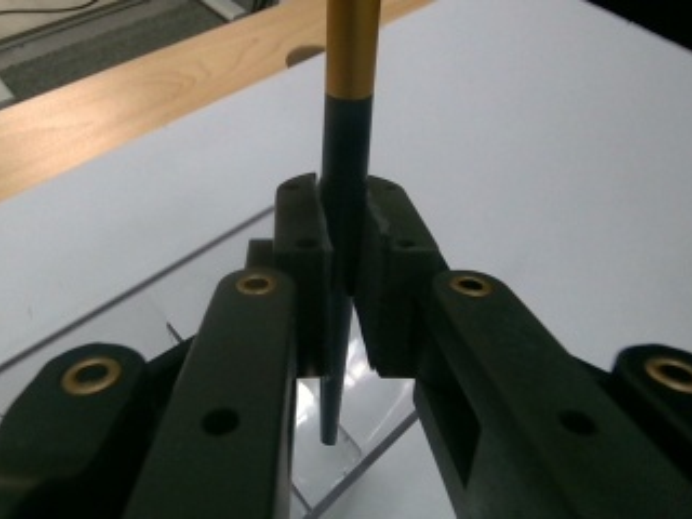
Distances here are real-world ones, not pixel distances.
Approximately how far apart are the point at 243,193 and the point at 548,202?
0.587 ft

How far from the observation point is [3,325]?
192 mm

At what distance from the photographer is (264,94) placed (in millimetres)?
307

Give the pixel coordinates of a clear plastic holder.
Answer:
(366, 453)

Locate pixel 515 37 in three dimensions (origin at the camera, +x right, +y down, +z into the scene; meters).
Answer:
(0.136, -0.180, 0.390)

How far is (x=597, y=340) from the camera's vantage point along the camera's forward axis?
0.24 m

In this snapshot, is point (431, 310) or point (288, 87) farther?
point (288, 87)

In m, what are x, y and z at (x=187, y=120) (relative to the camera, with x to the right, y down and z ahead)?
(-0.099, -0.086, 0.283)

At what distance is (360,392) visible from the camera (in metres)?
0.20

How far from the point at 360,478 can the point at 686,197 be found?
272 millimetres

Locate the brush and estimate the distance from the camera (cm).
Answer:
(344, 163), 9.7 cm

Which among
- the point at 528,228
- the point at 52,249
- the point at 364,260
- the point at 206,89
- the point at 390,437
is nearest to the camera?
the point at 364,260

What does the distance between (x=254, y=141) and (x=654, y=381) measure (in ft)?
0.83

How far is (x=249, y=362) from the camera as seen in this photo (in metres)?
0.06

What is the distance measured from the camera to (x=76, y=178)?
0.24 meters

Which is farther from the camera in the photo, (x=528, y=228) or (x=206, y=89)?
(x=206, y=89)

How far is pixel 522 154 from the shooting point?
1.016 feet

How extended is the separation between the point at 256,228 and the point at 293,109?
0.330 ft

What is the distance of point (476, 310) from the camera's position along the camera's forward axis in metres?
0.08
